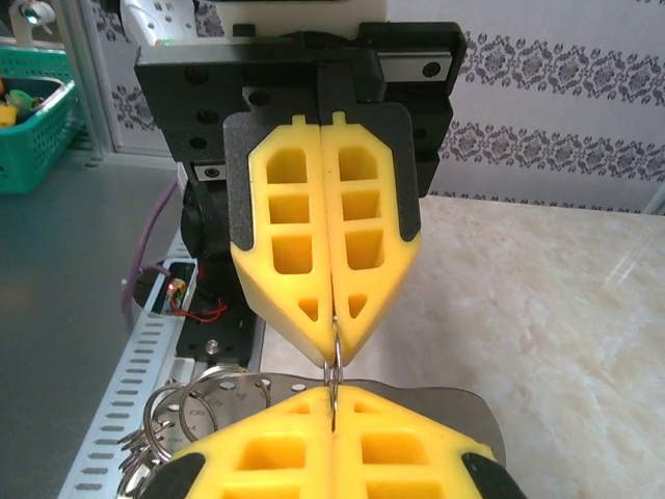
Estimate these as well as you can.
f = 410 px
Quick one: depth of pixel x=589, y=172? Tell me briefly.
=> The distance between the lens and pixel x=589, y=172 is 74.6 centimeters.
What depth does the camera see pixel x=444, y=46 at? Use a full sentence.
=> From the look of it, pixel x=444, y=46 is 13.5 centimeters from the camera.
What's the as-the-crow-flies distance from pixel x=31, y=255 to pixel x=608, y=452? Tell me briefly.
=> Pixel x=31, y=255 and pixel x=608, y=452 are 62.7 centimeters apart.
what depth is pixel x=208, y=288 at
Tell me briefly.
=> The depth of pixel x=208, y=288 is 42.1 centimeters.
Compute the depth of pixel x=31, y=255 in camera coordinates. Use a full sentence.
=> From the look of it, pixel x=31, y=255 is 46.3 centimeters from the camera.
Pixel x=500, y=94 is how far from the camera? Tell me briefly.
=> The z-distance from the camera to pixel x=500, y=94 is 64.9 centimeters.
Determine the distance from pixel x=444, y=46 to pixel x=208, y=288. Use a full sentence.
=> The vector from pixel x=444, y=46 to pixel x=208, y=288 has a length of 34.6 centimeters.
